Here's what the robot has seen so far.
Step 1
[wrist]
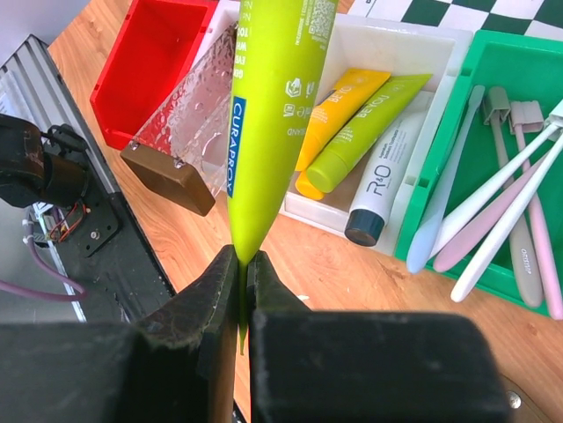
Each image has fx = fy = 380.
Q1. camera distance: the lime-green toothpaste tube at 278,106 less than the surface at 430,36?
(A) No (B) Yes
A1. B

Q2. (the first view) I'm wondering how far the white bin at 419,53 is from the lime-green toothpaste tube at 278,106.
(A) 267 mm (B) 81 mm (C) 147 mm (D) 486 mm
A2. A

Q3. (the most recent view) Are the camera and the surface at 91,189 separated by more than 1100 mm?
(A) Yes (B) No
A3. B

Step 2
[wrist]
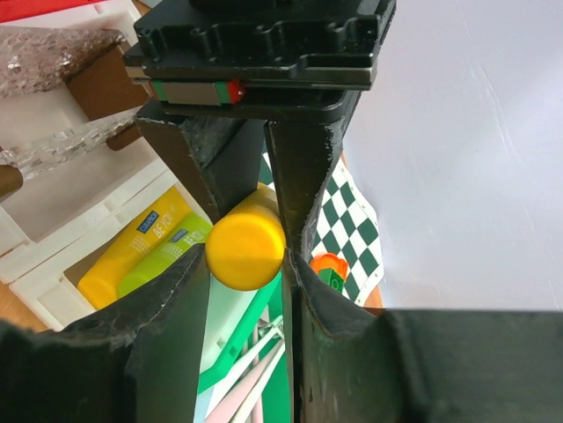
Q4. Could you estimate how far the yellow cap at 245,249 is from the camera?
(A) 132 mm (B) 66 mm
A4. A

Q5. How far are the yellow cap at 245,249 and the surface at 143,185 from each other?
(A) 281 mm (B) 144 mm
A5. B

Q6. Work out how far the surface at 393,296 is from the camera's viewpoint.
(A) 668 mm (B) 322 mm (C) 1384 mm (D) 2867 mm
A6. A

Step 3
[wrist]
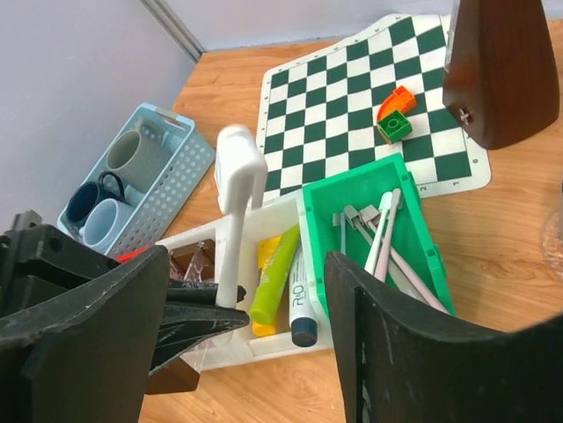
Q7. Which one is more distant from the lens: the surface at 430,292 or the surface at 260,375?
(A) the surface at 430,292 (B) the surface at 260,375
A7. B

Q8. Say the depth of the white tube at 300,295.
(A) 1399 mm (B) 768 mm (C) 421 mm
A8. C

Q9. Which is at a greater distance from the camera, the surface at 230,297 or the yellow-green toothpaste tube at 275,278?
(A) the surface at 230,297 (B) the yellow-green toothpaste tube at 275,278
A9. B

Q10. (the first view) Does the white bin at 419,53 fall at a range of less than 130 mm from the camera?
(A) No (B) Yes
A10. A

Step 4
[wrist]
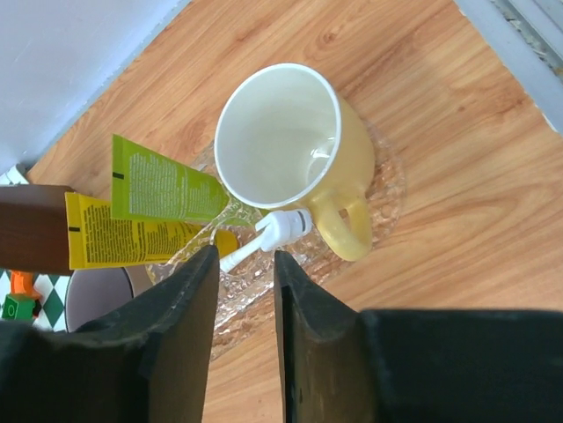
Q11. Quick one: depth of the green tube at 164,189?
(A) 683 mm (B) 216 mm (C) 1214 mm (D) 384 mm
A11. B

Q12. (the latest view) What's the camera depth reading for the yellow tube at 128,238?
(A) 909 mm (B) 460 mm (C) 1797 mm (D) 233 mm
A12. D

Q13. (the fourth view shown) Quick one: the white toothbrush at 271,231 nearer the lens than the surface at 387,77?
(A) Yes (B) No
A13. A

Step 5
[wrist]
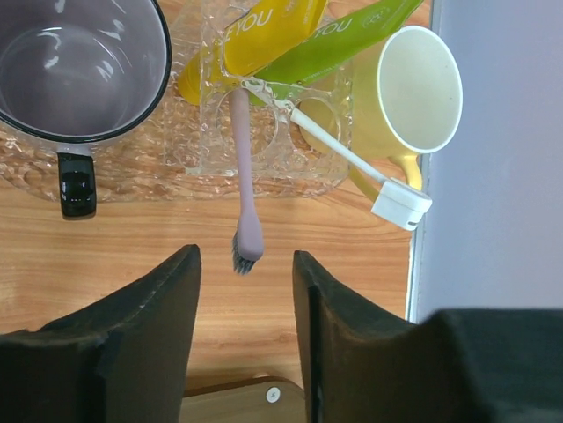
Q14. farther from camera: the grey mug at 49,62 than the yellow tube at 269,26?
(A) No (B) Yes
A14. B

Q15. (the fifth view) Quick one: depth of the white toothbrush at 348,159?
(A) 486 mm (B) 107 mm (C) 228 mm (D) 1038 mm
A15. C

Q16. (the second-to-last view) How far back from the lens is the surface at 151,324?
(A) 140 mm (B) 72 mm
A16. B

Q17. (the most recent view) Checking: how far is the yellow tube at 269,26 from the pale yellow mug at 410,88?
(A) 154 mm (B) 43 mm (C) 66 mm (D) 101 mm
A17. A

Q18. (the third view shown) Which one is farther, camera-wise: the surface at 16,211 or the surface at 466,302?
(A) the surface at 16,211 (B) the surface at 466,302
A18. A

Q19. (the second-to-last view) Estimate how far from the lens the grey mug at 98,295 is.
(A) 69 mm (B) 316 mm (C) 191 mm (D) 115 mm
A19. B

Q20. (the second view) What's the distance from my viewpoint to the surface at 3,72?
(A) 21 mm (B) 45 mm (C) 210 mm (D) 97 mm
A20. C

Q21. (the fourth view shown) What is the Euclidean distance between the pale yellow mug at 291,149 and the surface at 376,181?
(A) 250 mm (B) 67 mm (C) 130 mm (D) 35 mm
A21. B

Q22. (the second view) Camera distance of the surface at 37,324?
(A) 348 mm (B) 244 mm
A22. B

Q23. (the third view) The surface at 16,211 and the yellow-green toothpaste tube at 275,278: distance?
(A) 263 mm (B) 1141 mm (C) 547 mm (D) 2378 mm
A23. C

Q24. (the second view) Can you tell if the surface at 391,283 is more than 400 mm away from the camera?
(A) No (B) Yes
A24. B

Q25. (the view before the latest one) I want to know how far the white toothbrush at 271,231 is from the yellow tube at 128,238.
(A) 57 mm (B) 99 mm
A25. B

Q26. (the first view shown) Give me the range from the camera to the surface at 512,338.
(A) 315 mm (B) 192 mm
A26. A

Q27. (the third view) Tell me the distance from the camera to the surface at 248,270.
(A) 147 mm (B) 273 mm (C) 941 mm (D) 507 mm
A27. D

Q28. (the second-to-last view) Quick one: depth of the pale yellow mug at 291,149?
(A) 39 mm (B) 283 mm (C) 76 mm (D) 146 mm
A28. B

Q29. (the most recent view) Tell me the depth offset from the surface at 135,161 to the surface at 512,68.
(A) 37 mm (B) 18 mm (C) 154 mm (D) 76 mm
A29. C

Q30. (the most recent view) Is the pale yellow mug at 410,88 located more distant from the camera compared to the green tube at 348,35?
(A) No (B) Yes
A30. B

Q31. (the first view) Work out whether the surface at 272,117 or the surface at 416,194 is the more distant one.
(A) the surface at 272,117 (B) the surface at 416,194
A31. B

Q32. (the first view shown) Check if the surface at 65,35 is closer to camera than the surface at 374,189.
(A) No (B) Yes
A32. A

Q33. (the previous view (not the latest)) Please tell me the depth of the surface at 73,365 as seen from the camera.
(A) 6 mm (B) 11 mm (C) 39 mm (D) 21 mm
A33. C

